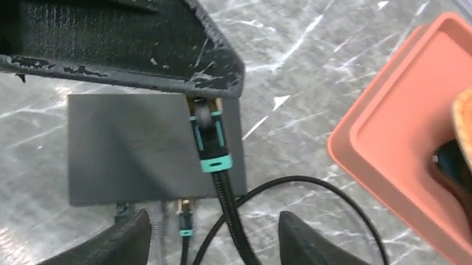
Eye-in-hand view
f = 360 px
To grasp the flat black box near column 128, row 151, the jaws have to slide left.
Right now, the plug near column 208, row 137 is 37 millimeters from the gripper tips.
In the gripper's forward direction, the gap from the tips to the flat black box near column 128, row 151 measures 138 millimeters.
